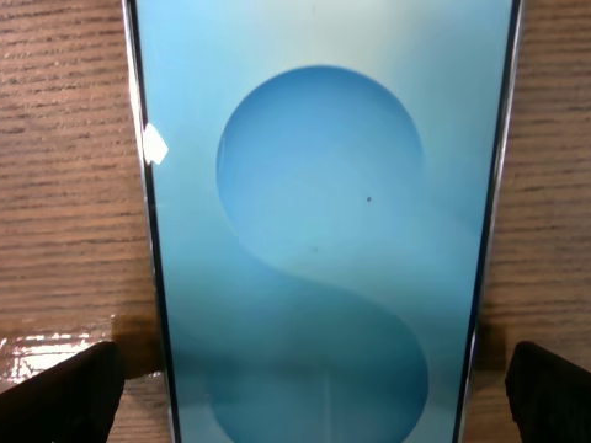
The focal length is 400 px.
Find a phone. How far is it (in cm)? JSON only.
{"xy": [321, 105], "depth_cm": 7.9}
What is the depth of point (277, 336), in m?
0.093
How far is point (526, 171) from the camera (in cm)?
8.8
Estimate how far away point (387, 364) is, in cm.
9.6
